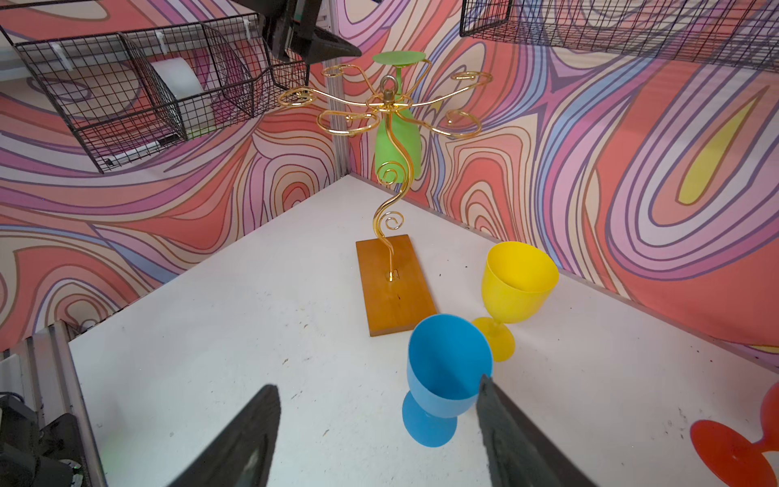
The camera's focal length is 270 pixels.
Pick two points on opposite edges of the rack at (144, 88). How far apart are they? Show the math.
Actual span ~ 18.4 cm
Opposite edges: (154, 28), (162, 149)
Span in the image = sqrt((162 - 154)**2 + (149 - 28)**2) = 121 px
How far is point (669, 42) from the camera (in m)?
0.359
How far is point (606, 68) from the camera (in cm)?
40.7
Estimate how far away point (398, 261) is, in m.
0.559
